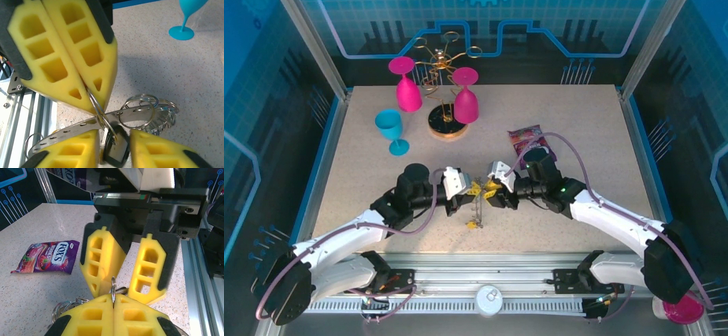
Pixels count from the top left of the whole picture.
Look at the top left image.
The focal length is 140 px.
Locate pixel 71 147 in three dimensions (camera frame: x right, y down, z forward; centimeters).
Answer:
(-2.1, 3.3, 7.2)

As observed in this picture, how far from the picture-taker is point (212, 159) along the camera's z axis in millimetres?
223

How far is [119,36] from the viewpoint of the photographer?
0.445 meters

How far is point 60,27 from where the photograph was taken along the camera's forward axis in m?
0.066

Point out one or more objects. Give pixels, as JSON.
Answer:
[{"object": "keyring", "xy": [70, 127]}]

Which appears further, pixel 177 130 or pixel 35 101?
pixel 35 101

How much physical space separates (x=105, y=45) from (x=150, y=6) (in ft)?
1.934

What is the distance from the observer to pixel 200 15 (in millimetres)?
476

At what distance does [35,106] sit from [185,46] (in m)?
0.426

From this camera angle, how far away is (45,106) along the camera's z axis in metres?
0.317

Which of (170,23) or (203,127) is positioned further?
(170,23)

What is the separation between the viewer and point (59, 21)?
6.6 cm

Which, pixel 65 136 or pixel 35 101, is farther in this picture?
pixel 35 101

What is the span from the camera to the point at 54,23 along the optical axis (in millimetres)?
66

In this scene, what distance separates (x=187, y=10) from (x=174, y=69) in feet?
0.531

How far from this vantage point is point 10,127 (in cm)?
28.9

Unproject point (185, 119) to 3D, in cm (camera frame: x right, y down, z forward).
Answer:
(14.3, 6.6, 26.7)

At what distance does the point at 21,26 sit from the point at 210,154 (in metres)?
0.300
